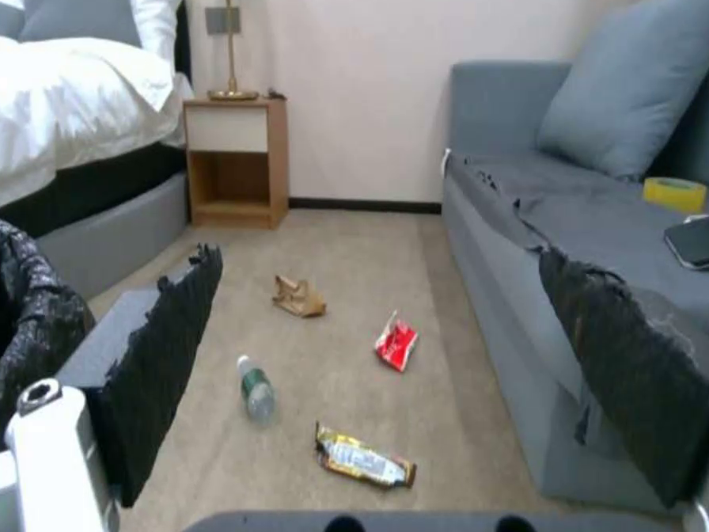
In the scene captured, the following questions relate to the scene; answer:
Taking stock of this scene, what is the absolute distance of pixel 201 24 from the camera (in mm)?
1933

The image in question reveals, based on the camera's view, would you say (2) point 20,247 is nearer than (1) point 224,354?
Yes

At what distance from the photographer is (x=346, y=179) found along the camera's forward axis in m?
2.055

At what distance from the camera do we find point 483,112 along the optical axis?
1.768m

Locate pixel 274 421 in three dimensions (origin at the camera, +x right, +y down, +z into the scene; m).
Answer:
(-0.169, 0.248, 0.817)

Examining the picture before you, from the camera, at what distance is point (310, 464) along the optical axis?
2.406 feet

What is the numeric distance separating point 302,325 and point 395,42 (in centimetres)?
125.7

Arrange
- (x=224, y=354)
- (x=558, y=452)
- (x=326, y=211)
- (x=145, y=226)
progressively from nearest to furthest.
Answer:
1. (x=558, y=452)
2. (x=224, y=354)
3. (x=145, y=226)
4. (x=326, y=211)

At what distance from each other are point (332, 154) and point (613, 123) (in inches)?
49.09

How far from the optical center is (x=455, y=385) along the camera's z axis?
3.047ft

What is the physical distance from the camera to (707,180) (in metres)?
1.108

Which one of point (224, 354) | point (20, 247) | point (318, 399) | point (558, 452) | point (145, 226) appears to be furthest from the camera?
point (145, 226)

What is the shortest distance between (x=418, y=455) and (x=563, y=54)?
5.582 feet

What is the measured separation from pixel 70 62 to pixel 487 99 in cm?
159.0

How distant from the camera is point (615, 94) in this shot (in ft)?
4.020

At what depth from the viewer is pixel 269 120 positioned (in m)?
1.712

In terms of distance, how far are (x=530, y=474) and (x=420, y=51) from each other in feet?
5.168

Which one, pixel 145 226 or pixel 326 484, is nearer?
pixel 326 484

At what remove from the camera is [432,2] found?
5.960ft

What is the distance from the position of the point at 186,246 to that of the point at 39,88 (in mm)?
705

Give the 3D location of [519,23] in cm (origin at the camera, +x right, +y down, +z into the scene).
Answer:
(77.1, -85.2, 180.0)

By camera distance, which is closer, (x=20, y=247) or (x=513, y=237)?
(x=20, y=247)

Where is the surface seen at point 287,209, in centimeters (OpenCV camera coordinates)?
(-35.5, -22.5, 204.7)
